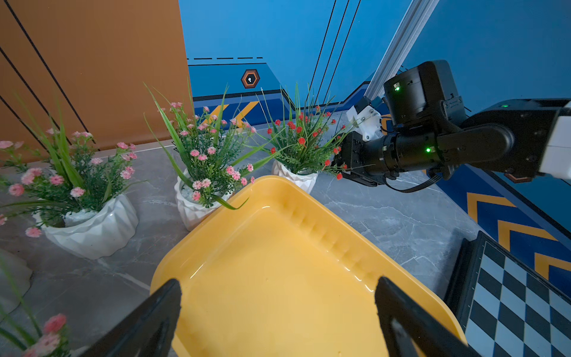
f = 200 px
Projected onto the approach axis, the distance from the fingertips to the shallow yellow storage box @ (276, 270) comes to 16 centimeters.
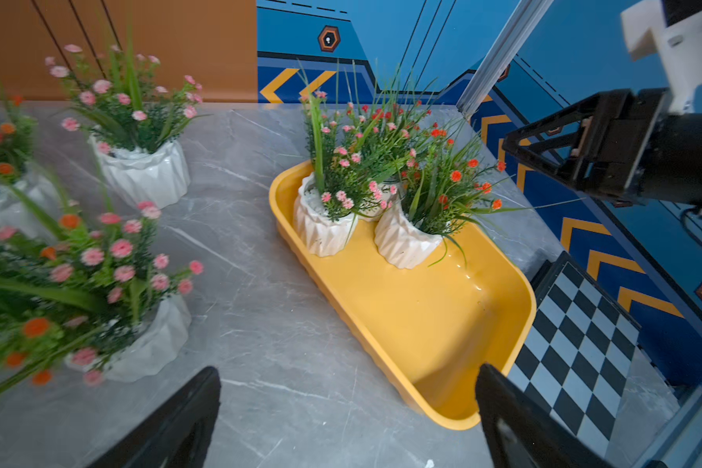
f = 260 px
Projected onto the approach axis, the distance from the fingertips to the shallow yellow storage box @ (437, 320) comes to 23 centimeters.
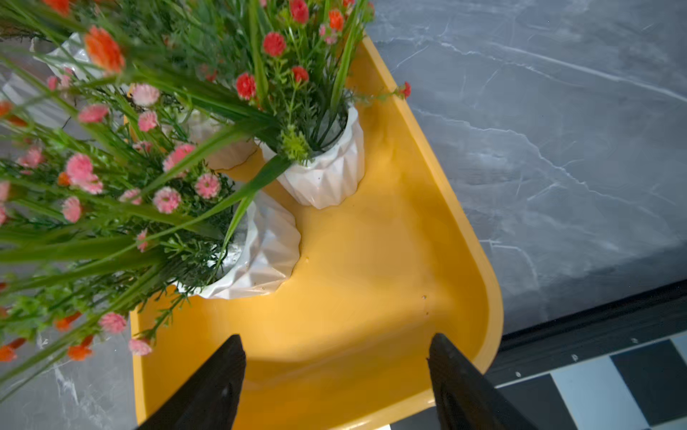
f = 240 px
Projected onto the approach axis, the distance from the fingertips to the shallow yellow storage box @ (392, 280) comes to 11 centimeters.
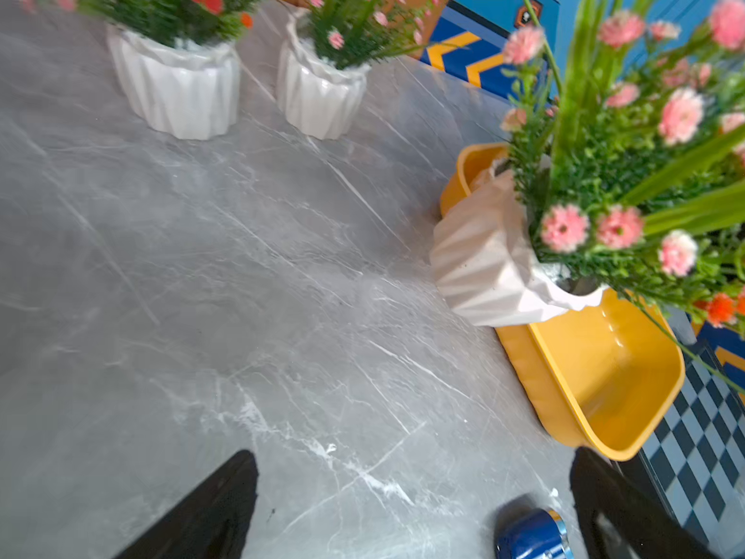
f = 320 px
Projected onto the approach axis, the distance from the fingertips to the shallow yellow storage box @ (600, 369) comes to 29 centimeters.
